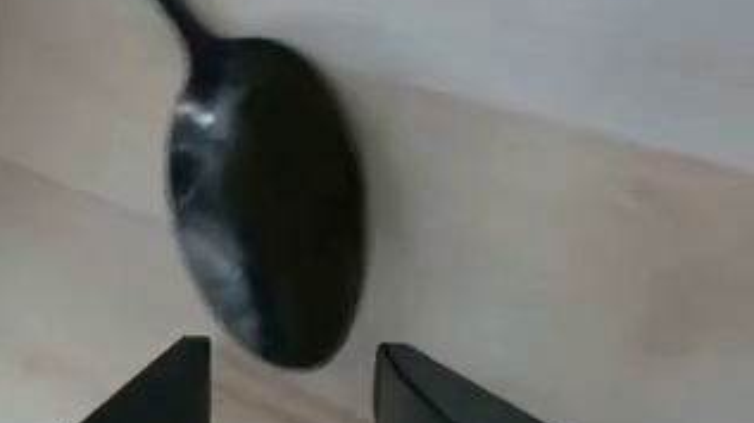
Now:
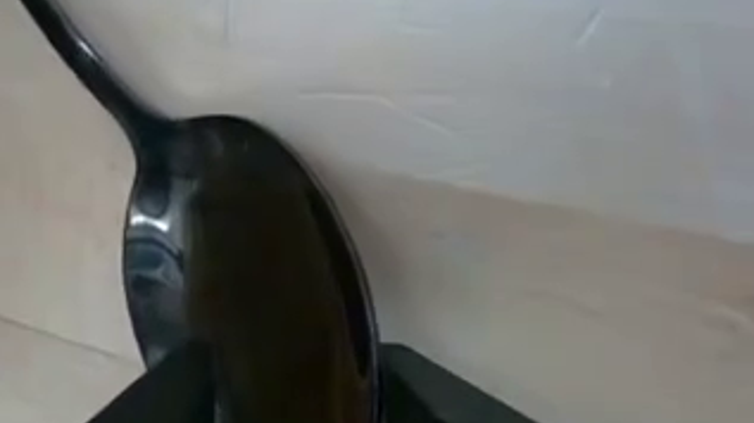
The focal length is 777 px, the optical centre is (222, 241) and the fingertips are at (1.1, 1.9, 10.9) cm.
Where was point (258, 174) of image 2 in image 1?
[294, 90]
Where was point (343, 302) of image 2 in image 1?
[348, 190]
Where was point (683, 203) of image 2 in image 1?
[599, 110]
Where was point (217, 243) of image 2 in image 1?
[254, 139]
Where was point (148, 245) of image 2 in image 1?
[193, 132]
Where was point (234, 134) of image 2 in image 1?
[274, 56]
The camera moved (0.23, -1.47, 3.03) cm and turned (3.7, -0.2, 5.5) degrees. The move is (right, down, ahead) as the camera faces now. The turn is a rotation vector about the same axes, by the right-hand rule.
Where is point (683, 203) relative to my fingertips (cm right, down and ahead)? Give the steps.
In image 1: (599, 110)
Lens distortion: small
With the camera's turn undone = (599, 110) rotated by (-3.7, 0.2, -5.5) degrees = (587, 126)
Parallax in x = 587 − 683 = -96 px
Pixels from centre = 587 − 222 = 365 px
Depth = (focal length × move right − pixels from centre × move ahead) / parallax = (777 × 0.23 − 365 × 3.03) / (-96) = (178.71 − 1105.95) / (-96) = -927.24 / (-96) = 9.7 cm
Right of the camera = (x − centre x) × depth / focal length = (683 − 222) × 9.7 / 777 = 5.8 cm
Down from the camera = (y − centre y) × depth / focal length = (203 − 241) × 9.7 / 777 = -0.5 cm
From the fingertips = (right, down, depth) − fingertips = (5.8, -0.5, 9.7) − (1.1, 1.9, 10.9) = (4.7, -2.4, -1.2) cm
Between the fingers? no
